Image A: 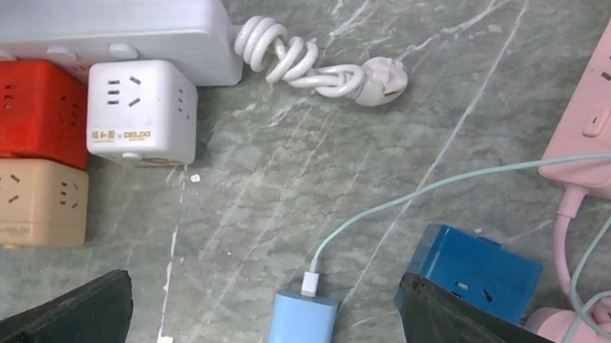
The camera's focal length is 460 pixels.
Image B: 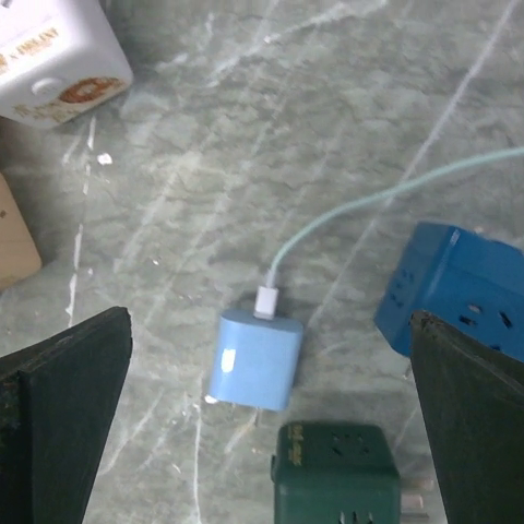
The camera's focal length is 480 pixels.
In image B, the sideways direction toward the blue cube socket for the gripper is right.
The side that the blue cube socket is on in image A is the right.
